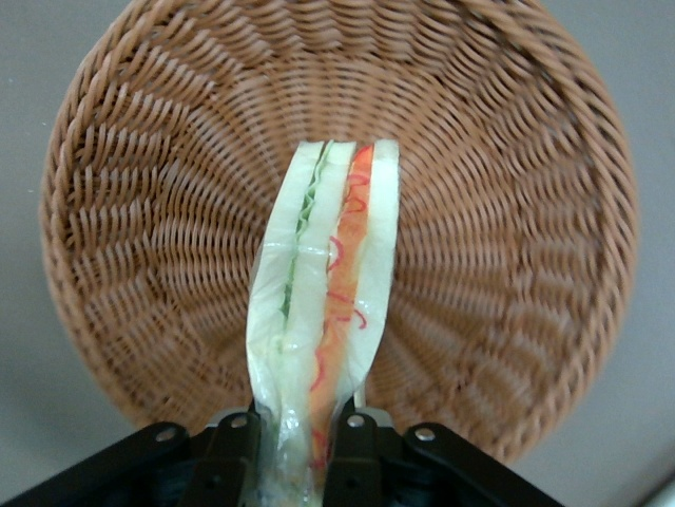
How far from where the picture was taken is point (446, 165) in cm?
22.5

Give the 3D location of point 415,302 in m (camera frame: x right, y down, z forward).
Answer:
(0.045, 0.026, 0.247)

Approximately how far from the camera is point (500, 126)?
0.21 m

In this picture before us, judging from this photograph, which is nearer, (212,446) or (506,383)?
(212,446)

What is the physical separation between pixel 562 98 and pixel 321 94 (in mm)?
117

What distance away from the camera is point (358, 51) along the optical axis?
0.21m

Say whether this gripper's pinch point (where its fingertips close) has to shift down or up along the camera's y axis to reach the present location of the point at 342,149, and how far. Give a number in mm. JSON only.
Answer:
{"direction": "up", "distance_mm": 99}

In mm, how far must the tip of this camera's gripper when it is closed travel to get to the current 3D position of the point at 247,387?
122

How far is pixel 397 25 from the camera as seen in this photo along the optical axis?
19.4 centimetres

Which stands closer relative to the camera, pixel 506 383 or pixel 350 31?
pixel 350 31

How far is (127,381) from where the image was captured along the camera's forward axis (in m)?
0.23

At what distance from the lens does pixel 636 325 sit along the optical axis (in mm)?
256

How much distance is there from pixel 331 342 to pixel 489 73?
0.15 meters

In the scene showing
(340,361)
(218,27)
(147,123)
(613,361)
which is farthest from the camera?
(613,361)

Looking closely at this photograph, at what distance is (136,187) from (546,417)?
0.26 metres

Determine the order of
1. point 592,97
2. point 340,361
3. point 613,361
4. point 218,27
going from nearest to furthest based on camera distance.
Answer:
point 340,361 → point 592,97 → point 218,27 → point 613,361

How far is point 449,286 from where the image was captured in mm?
242

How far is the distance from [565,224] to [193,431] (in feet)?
0.78

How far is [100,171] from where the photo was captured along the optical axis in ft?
0.70

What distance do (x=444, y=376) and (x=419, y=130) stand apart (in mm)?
149

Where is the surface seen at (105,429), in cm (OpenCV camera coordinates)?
(-17.3, 12.6, 30.0)

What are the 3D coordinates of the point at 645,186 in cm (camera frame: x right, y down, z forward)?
(17.7, -4.2, 23.5)

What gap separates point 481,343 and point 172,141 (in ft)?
0.72

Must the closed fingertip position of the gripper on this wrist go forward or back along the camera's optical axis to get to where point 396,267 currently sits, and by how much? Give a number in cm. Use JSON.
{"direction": "forward", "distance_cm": 7.9}

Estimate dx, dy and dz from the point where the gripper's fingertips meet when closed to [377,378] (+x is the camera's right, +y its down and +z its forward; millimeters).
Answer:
(36, 24, 98)

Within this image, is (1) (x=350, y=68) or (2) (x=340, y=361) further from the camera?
(1) (x=350, y=68)

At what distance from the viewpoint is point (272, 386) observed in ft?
0.43
